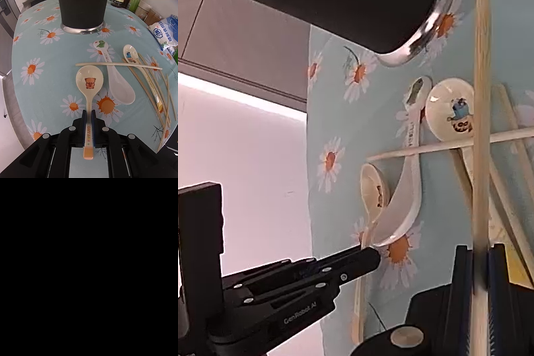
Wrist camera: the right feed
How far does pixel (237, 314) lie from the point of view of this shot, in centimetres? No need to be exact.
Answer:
23cm.
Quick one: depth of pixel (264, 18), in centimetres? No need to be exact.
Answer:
150cm.
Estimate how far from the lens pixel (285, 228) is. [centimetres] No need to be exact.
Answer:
171cm.
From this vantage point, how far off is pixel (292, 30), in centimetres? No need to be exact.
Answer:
156cm.
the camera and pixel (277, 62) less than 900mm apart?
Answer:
No.
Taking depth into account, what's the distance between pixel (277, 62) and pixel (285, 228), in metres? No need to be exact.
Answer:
0.70m.
